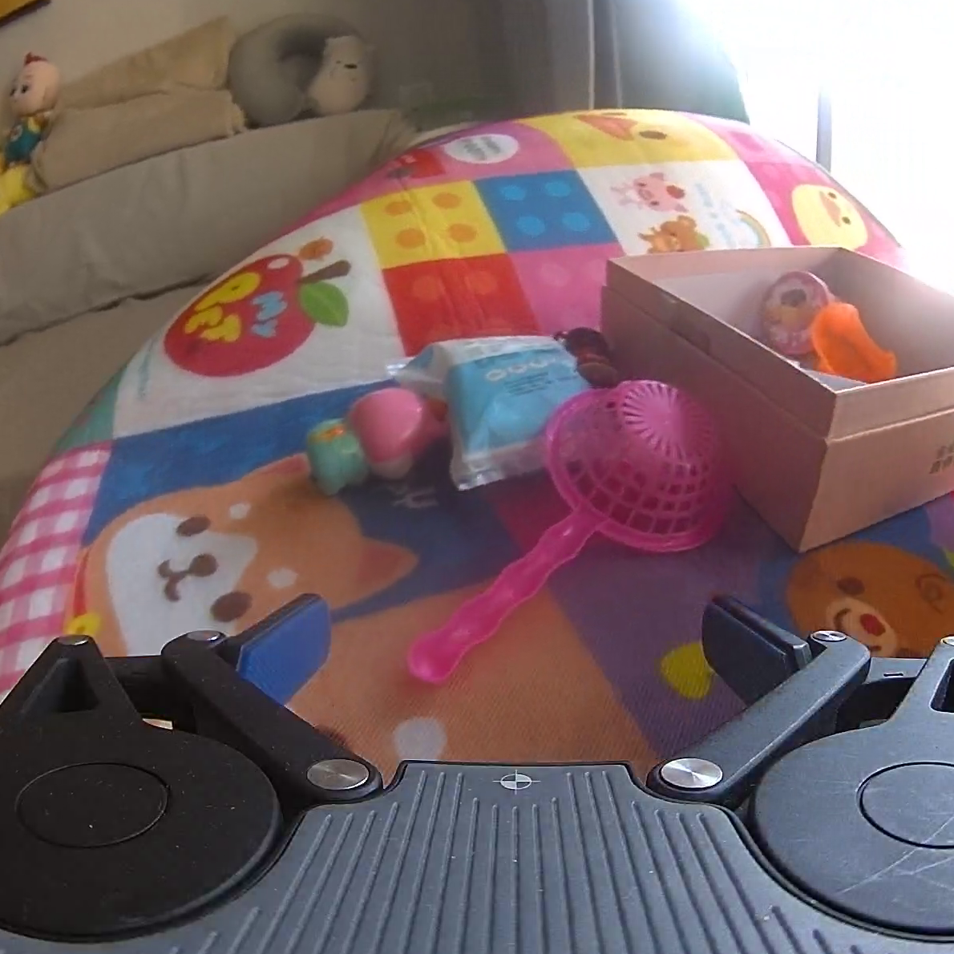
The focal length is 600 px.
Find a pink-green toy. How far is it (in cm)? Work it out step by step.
Pixel: (372, 439)
Endpoints: (314, 480), (431, 405)
Size in the image = √((431 - 314)² + (480 - 405)²) = 139 px
Actual size ≈ 6.4 cm
Depth = focal length × actual size / size in the image = 600 × 6.4 / 139 = 27.6 cm
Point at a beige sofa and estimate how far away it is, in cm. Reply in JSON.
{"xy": [31, 263], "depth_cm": 88.5}
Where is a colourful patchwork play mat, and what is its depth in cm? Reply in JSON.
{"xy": [232, 503], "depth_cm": 27.0}
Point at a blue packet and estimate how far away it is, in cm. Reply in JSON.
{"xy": [504, 395], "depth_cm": 25.6}
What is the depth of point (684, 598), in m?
0.20
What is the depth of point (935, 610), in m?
0.18
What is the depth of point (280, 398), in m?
0.36
